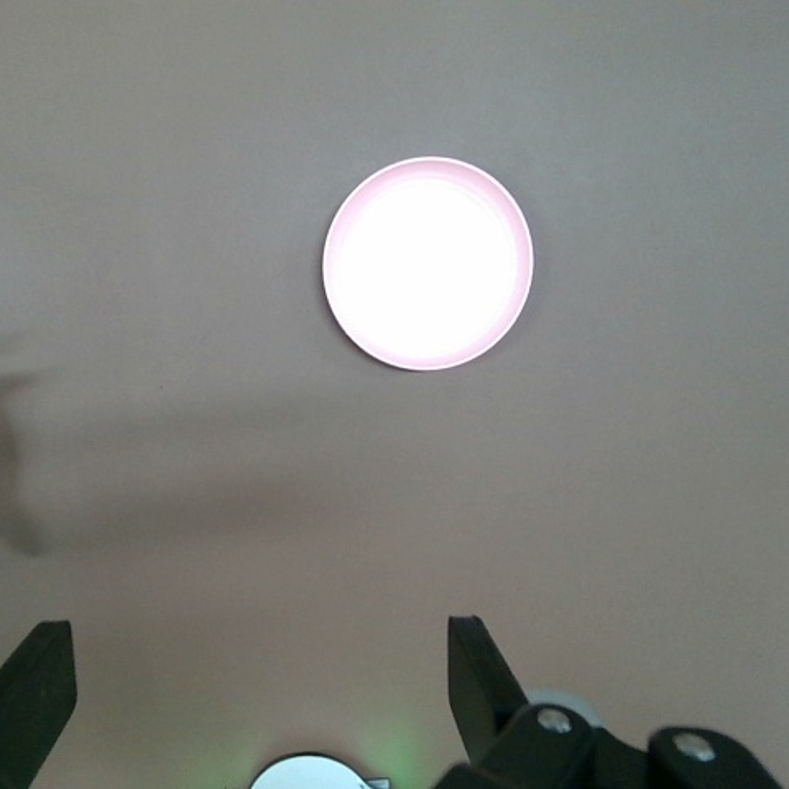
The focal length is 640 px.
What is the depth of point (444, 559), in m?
0.667
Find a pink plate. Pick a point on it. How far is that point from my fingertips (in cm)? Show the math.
Where the fingertips would meet: pixel (261, 628), depth ≈ 16.4 cm
Pink plate: pixel (428, 245), depth ≈ 60.3 cm
Ahead = object depth − fingertip depth = 60.3 − 16.4 = 43.9 cm
Right of the fingertips ≈ 12.9 cm
Down from the fingertips ≈ -20.3 cm
Distance = √(ahead² + right² + down²) = √(43.9² + 12.9² + (-20.3)²) = 50.1 cm
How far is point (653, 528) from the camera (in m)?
0.655
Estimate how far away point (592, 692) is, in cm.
68.9
